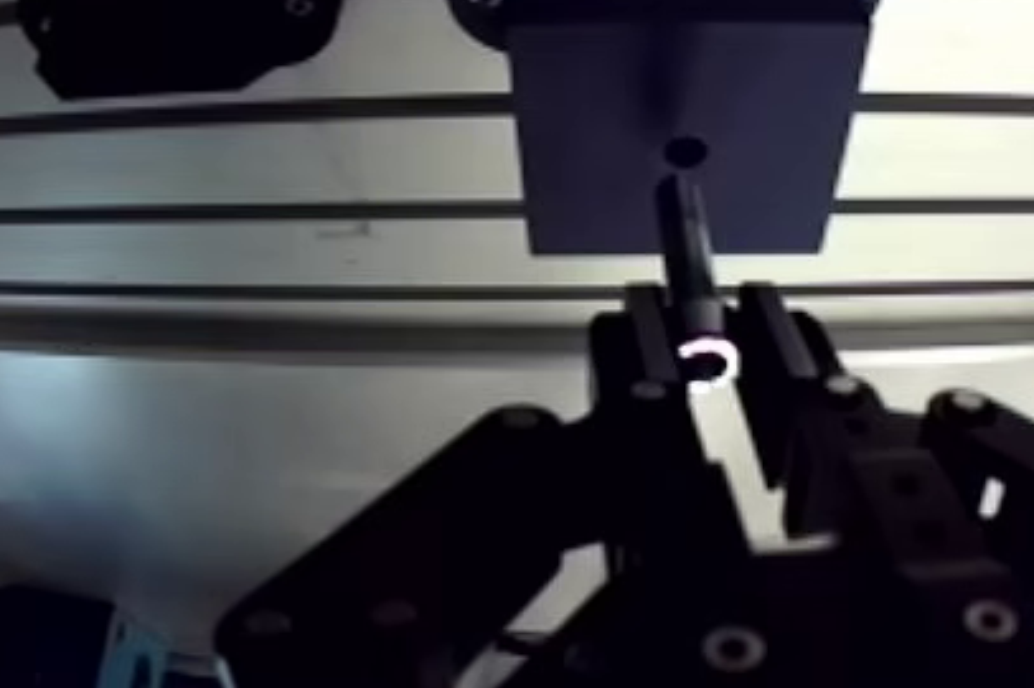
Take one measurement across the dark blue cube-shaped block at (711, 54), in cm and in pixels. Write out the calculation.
True size ≈ 7.3 cm
Edge pixels: (509, 54), (862, 54)
Size in pixels = 862 - 509 = 353 px
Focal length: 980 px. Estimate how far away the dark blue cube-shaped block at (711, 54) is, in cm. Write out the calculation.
Distance = focal length · true size / size in pixels = 980 · 7.3 / 353 = 20.3 cm
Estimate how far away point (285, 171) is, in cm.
33.1
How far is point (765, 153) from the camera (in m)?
0.215
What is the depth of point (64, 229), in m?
0.365
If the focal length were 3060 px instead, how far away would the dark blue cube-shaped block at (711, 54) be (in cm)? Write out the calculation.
Distance = focal length · true size / size in pixels = 3060 · 7.3 / 353 = 63.3 cm
